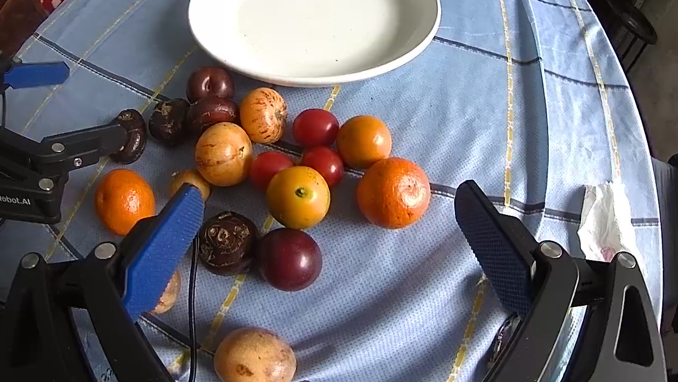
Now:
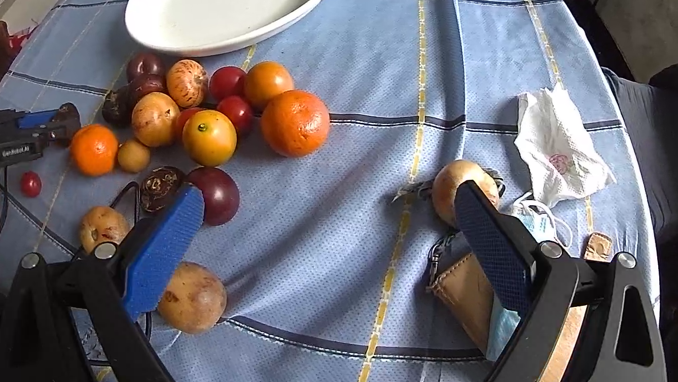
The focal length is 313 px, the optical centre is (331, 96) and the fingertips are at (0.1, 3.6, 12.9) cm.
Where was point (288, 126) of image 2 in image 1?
[396, 202]
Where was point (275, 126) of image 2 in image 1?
[380, 199]
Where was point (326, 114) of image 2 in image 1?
[428, 189]
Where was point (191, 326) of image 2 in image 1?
out of view
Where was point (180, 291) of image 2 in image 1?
[255, 366]
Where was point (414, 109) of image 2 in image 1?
[500, 189]
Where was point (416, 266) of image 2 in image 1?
[485, 344]
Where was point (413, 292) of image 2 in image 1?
[476, 367]
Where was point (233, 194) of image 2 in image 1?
[317, 261]
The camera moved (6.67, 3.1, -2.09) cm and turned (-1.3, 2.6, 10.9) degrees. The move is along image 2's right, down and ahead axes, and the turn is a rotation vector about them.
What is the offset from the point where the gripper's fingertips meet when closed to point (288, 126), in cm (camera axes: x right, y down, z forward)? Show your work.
Same point in image 1: (396, 202)
Lens distortion: small
Without the rotation = (396, 202) rotated by (1.3, -2.6, -10.9) degrees = (399, 181)
Disparity in x = 399 - 288 = 111 px
Pixels from centre = 399 - 331 = 68 px
Depth = (focal length · move right - pixels from centre · move ahead) / disparity = (313 · 6.67 - 68 · (-2.09)) / 111 = (2087.71 - (-142.12)) / 111 = 2229.83 / 111 = 20.1 cm
Right of the camera = (x - centre x) · depth / focal length = (288 - 331) · 20.1 / 313 = -2.8 cm
Down from the camera = (y - centre y) · depth / focal length = (126 - 96) · 20.1 / 313 = 1.9 cm
From the fingertips = (right, down, depth) - fingertips = (-2.8, 1.9, 20.1) - (0.1, 3.6, 12.9) = (-2.9, -1.7, 7.2) cm
Is that point where the fingertips would close? no
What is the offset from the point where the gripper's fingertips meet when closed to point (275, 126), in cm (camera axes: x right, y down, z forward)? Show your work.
Same point in image 1: (380, 199)
Lens distortion: small
Without the rotation = (380, 199) rotated by (1.3, -2.6, -10.9) degrees = (383, 181)
Disparity in x = 383 - 275 = 108 px
Pixels from centre = 383 - 331 = 52 px
Depth = (focal length · move right - pixels from centre · move ahead) / disparity = (313 · 6.67 - 52 · (-2.09)) / 108 = (2087.71 - (-108.68)) / 108 = 2196.39 / 108 = 20.3 cm
Right of the camera = (x - centre x) · depth / focal length = (275 - 331) · 20.3 / 313 = -3.6 cm
Down from the camera = (y - centre y) · depth / focal length = (126 - 96) · 20.3 / 313 = 1.9 cm
From the fingertips = (right, down, depth) - fingertips = (-3.6, 1.9, 20.3) - (0.1, 3.6, 12.9) = (-3.7, -1.7, 7.4) cm
Is that point where the fingertips would close? no
